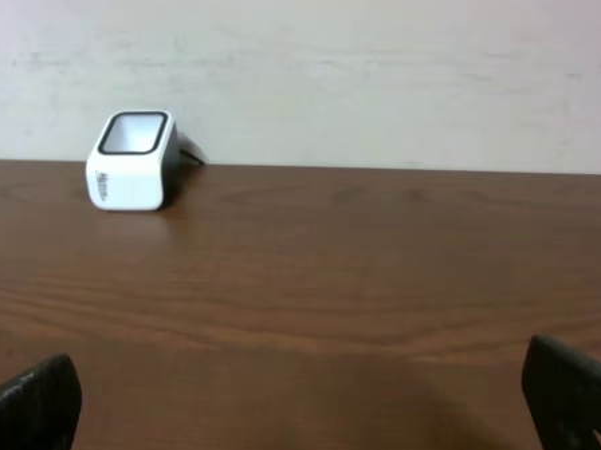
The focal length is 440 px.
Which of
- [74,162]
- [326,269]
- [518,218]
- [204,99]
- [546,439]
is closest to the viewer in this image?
[546,439]

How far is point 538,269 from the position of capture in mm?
403

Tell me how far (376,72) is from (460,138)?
0.143 m

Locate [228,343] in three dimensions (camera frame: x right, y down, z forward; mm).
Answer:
(-54, 89, 325)

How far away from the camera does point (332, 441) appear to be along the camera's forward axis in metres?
0.257

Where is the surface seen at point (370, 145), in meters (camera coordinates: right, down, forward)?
(0.095, -0.108, 0.592)

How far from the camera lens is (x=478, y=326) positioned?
1.115 ft

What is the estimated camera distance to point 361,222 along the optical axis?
18.82 inches

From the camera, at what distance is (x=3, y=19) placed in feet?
1.799

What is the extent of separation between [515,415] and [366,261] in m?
0.181

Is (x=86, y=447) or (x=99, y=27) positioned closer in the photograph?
(x=86, y=447)

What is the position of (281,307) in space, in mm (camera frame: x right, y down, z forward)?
(-16, 68, 359)

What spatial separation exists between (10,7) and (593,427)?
70.1 cm

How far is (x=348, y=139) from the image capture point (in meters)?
0.591

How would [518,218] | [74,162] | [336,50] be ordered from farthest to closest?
[74,162] > [336,50] > [518,218]

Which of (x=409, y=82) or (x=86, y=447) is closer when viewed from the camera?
(x=86, y=447)

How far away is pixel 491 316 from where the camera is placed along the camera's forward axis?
1.145 ft

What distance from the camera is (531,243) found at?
44.2 cm

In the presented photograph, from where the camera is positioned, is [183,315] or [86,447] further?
[183,315]

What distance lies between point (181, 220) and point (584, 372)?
17.69 inches

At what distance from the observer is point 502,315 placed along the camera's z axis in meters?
0.349

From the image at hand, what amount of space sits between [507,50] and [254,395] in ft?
1.585

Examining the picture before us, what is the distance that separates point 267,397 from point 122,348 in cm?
11.9
